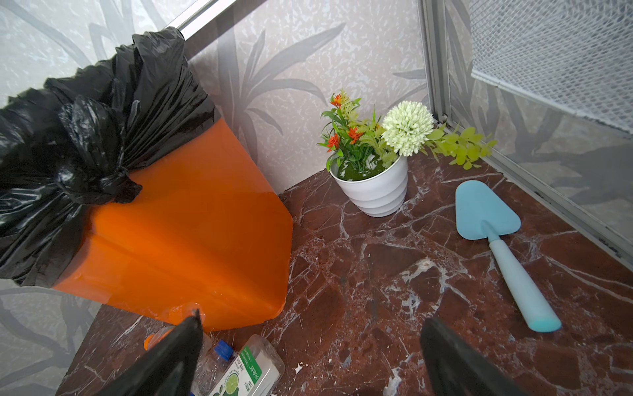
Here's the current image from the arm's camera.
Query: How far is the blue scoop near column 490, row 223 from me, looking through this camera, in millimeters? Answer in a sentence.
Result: Along the camera's viewing axis, the blue scoop near column 490, row 223 is 320 mm out.
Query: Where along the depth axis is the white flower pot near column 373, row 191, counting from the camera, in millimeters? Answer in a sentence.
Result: The white flower pot near column 373, row 191 lies at roughly 353 mm from the camera.
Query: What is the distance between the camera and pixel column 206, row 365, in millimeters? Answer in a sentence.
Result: The camera depth at pixel column 206, row 365 is 368 mm.
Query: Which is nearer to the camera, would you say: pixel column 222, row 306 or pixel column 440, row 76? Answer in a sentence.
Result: When pixel column 222, row 306 and pixel column 440, row 76 are compared by distance to the camera, the closer is pixel column 222, row 306.
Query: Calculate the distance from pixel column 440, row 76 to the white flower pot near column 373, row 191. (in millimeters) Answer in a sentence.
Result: Pixel column 440, row 76 and the white flower pot near column 373, row 191 are 330 mm apart.
